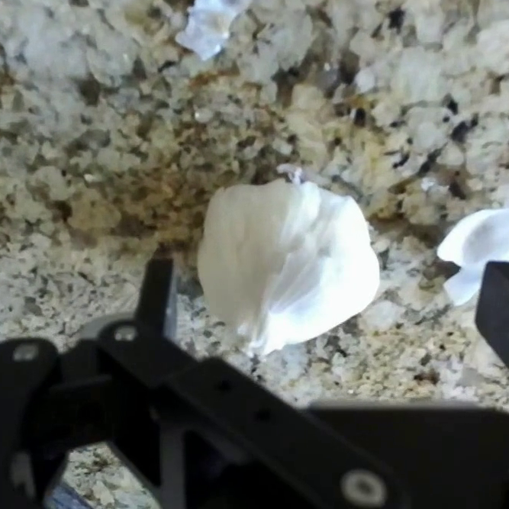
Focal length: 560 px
**What's the minimum gripper opening that fits around the garlic bulb at (288, 259)? Spell it out.**
six centimetres

**Depth reading at the garlic bulb at (288, 259)? Spell it out.**
seventeen centimetres

